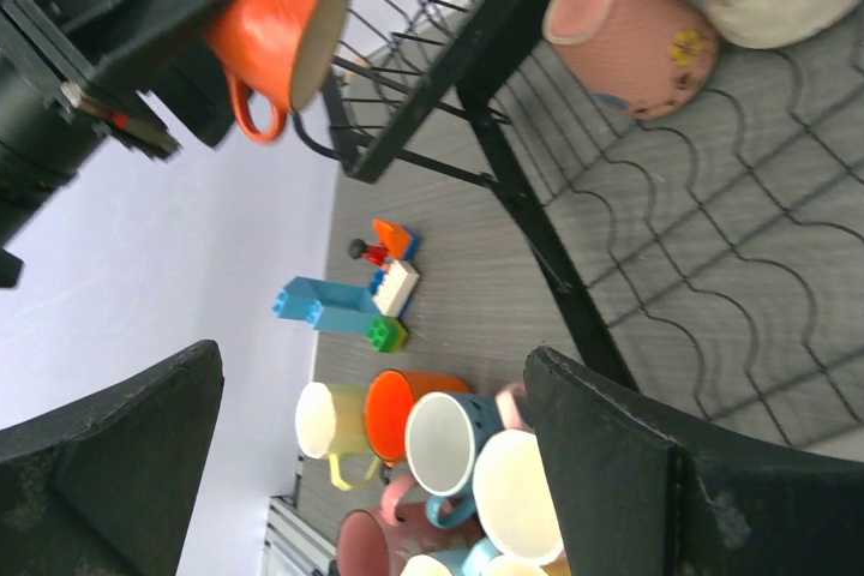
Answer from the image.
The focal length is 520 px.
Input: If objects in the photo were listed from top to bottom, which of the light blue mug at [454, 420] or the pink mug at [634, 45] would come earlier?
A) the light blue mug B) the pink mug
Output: B)
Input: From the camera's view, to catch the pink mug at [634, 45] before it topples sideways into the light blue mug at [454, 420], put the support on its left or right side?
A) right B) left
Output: B)
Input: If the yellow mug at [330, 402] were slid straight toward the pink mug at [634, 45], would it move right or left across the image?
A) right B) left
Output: A)
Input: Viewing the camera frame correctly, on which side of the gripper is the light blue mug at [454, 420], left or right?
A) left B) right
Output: B)
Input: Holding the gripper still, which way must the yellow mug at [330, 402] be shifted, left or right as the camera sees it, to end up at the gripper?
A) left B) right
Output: B)
